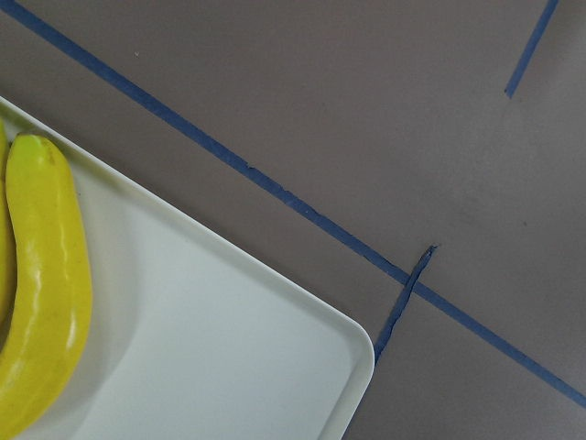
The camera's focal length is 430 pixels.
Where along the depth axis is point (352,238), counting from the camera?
Around 13.5 in
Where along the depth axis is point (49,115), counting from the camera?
Around 11.1 in
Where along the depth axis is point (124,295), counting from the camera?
Around 11.3 in
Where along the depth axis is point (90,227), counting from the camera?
Around 11.2 in
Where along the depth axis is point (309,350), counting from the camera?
Around 12.7 in
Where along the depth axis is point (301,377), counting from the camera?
Around 12.6 in
